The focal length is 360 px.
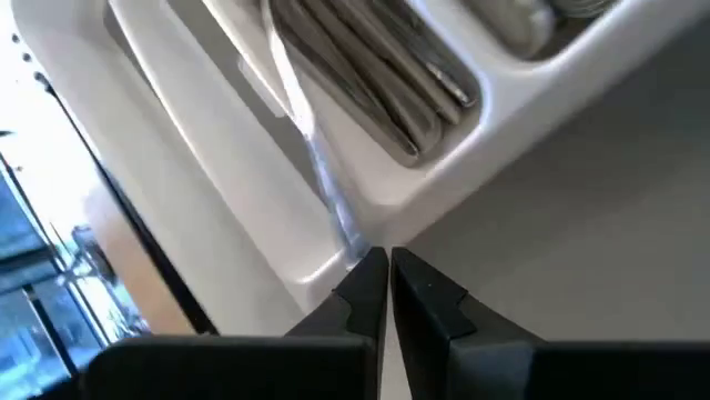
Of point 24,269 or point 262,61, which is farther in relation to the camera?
point 24,269

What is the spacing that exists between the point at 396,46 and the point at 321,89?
3.6 centimetres

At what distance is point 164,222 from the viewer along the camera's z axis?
0.203 m

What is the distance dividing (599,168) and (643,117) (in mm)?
21

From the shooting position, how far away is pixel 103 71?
0.236 metres

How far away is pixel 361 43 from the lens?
13.8 cm

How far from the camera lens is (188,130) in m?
0.189

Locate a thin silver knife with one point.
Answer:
(316, 167)

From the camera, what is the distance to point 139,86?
234 mm

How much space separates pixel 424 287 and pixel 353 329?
0.95 inches

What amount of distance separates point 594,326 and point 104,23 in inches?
13.07

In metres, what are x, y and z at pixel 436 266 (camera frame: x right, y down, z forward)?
(0.038, 0.030, 0.175)

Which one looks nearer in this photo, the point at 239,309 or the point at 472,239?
the point at 472,239

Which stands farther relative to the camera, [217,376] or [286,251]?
[286,251]

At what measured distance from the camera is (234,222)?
0.670ft

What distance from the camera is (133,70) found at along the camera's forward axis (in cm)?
23.8

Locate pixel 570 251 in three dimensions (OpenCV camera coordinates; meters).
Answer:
(0.085, 0.019, 0.142)

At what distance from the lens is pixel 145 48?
0.202 m
